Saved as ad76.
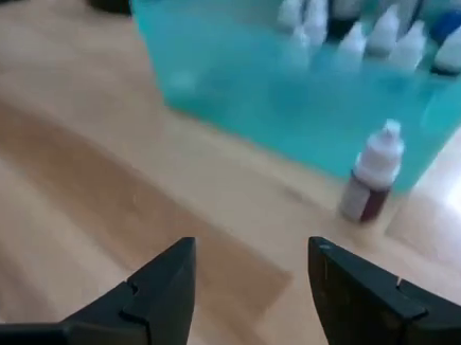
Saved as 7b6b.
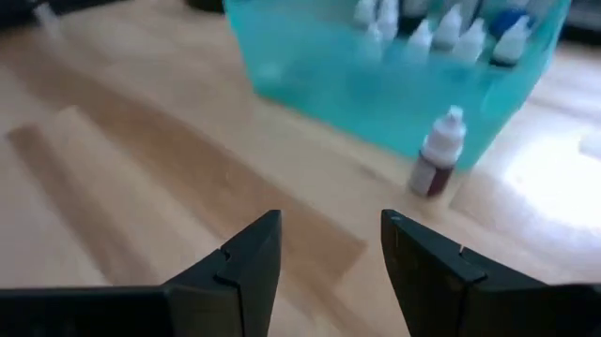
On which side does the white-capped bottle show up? Right.
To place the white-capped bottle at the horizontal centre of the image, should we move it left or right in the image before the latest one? Left.
